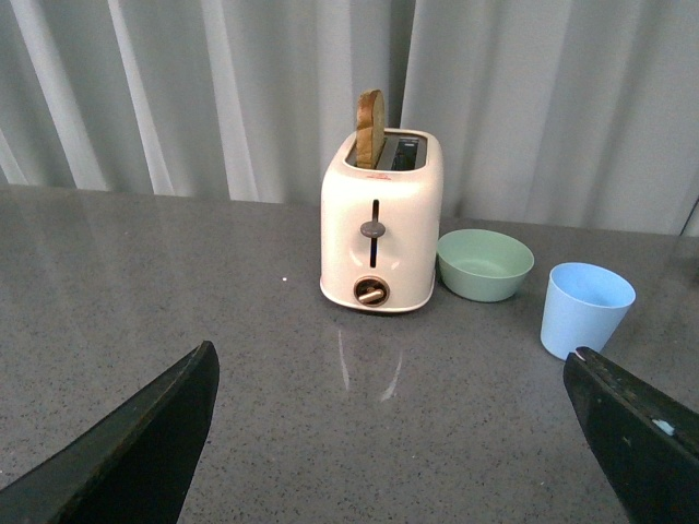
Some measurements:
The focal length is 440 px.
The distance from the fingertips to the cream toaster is 33.5 centimetres.
